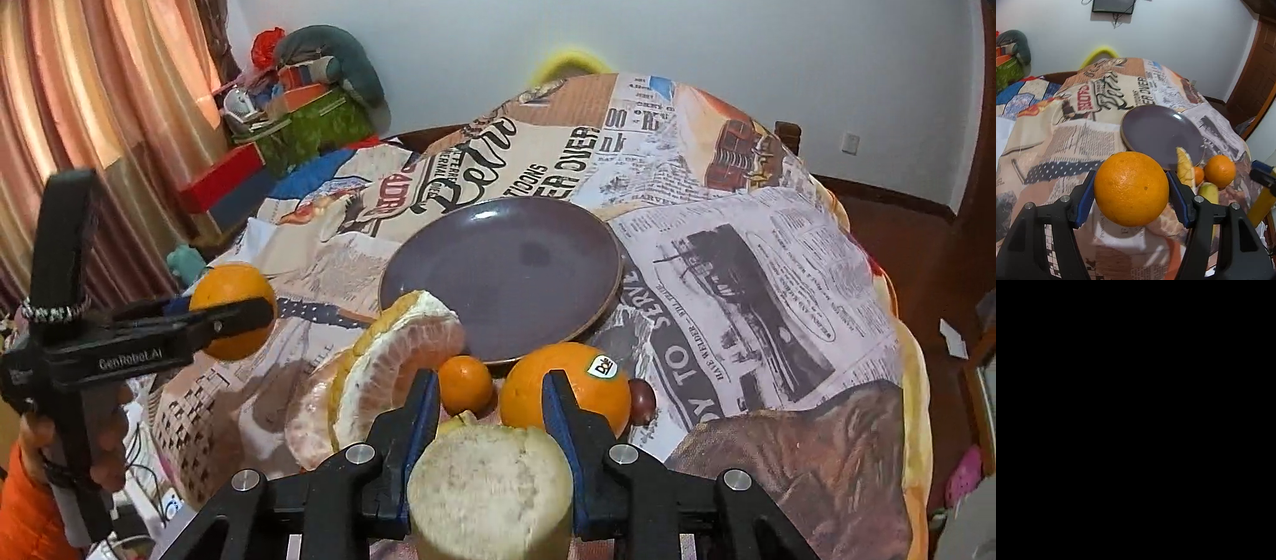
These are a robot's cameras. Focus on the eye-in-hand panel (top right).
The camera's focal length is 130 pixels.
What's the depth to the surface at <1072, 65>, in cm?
about 119.1 cm
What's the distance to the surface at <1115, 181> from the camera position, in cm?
about 8.4 cm
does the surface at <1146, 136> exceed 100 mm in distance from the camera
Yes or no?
yes
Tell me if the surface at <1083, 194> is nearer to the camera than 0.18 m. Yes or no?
yes
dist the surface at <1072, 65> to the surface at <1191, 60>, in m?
about 1.464 m
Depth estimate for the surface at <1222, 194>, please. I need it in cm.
about 20.2 cm
